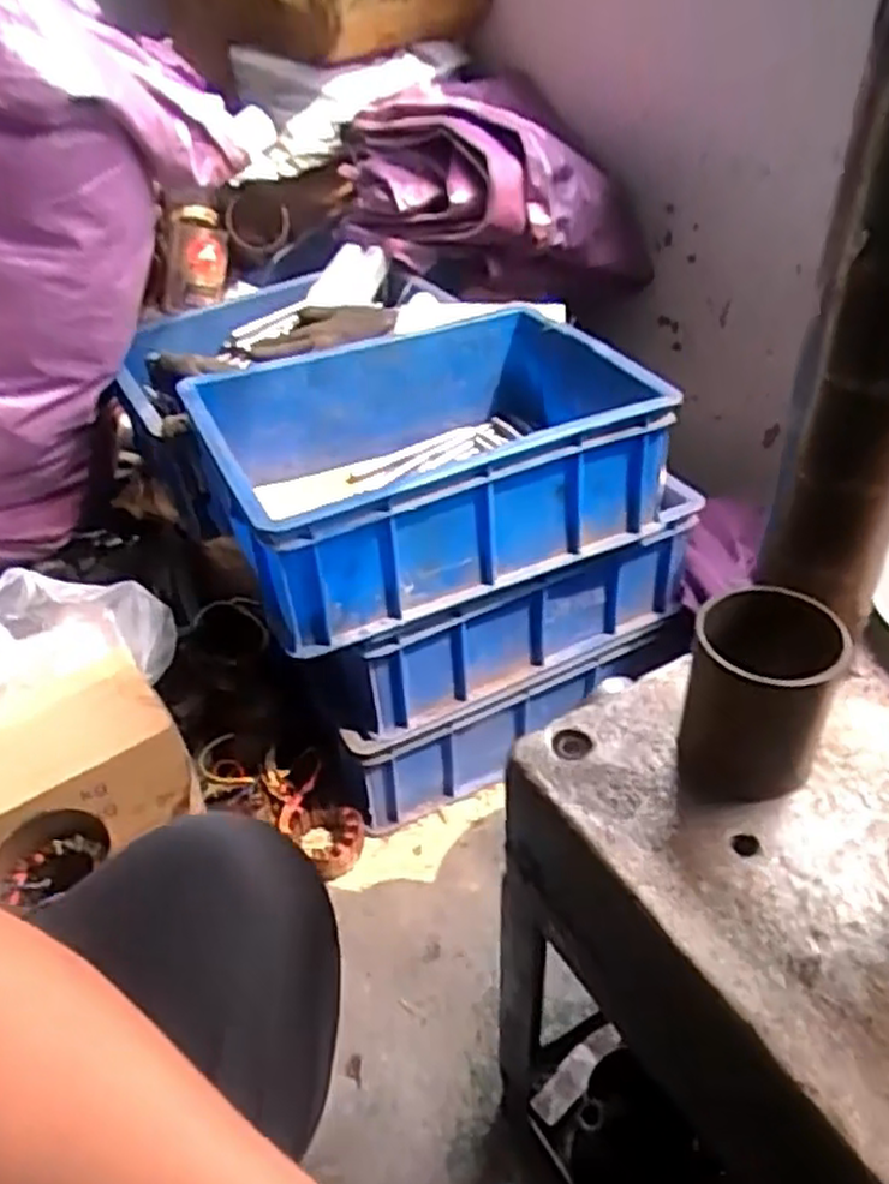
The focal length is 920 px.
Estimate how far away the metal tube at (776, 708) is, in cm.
47.2
